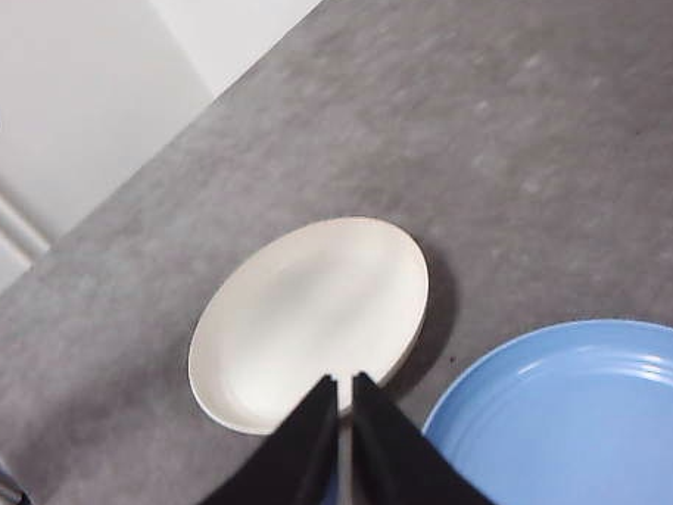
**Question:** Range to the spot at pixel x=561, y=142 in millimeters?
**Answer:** Approximately 550 millimeters.

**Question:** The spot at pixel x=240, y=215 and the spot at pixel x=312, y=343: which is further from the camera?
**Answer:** My answer is the spot at pixel x=240, y=215.

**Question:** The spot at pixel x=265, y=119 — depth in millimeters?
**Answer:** It's about 802 millimeters away.

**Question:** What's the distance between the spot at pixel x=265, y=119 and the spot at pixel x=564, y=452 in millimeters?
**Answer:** Around 552 millimeters, point to point.

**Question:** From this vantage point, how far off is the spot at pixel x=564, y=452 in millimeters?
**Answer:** Close to 370 millimeters.

